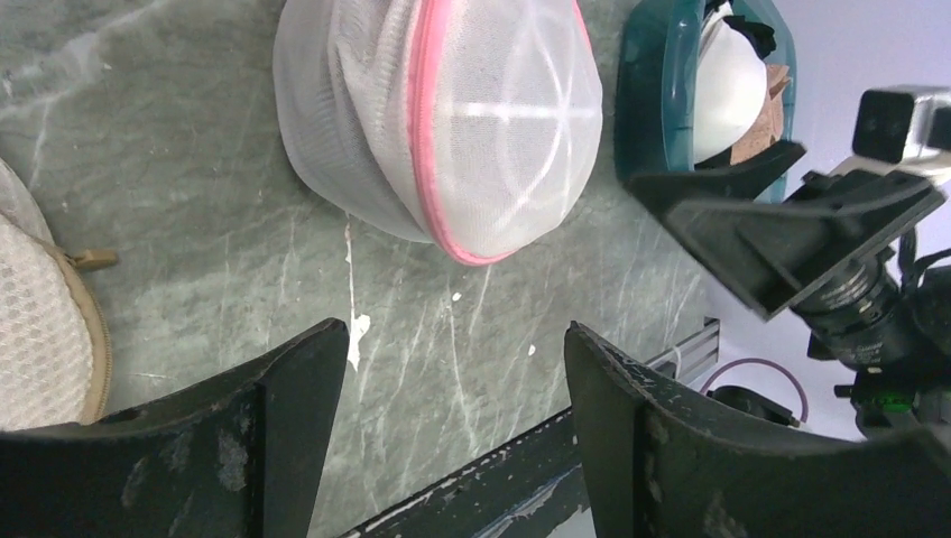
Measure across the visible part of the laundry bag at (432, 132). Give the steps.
Actual size ≈ 15.5 cm
Edge pixels: (282, 132), (600, 132)
Size in pixels = 600 - 282 = 318 px
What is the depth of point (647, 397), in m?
0.09
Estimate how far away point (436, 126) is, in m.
0.17
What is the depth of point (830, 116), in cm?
63.0
